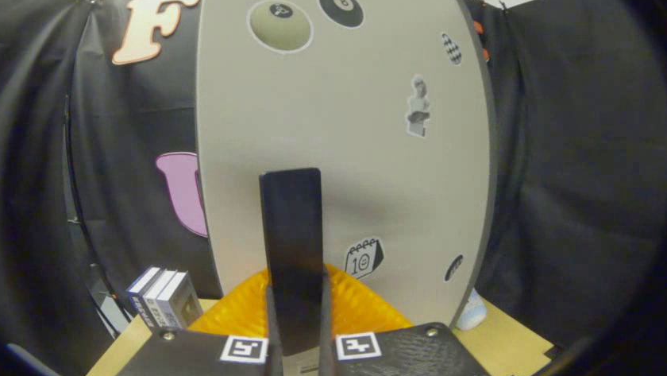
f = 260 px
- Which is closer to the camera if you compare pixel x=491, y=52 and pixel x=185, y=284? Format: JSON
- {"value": "pixel x=185, y=284"}
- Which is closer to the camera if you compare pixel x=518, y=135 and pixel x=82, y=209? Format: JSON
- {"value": "pixel x=82, y=209"}
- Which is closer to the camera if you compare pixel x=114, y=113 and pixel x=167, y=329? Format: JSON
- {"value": "pixel x=167, y=329"}
